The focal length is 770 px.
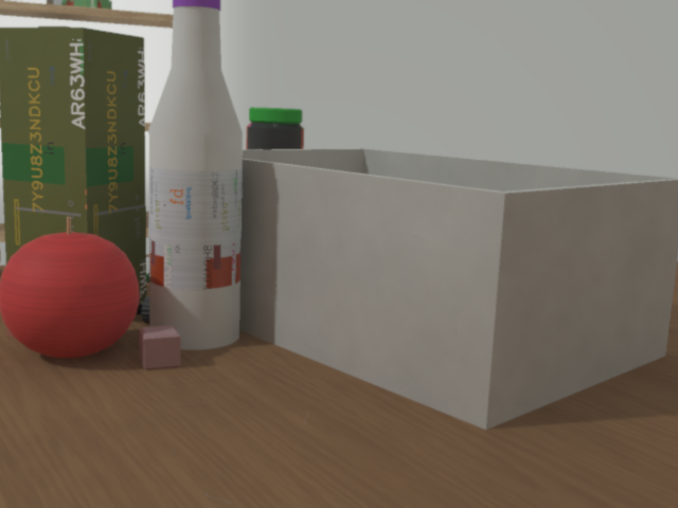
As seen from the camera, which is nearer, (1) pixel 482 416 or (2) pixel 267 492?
(2) pixel 267 492

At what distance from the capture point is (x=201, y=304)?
1.610 feet

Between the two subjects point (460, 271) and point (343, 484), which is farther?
point (460, 271)

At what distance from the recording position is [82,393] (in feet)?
1.362

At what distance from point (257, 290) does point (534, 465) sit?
233mm

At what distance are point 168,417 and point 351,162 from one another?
1.206 ft

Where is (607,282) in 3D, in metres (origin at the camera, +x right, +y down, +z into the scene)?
(0.157, 0.016, 0.451)

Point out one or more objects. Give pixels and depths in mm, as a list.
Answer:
- box (73, 137): 521 mm
- bottle (195, 188): 476 mm

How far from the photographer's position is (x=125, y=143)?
1.835 ft

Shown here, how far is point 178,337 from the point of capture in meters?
0.457

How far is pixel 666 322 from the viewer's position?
516 millimetres

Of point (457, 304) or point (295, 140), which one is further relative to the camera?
point (295, 140)

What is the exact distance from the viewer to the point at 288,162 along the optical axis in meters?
0.652

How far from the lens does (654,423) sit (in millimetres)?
406

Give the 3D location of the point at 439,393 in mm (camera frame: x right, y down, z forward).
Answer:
(53, 74, 410)

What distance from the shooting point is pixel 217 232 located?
0.487 meters

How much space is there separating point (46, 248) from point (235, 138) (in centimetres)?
13.2

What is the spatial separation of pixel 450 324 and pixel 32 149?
0.323 m
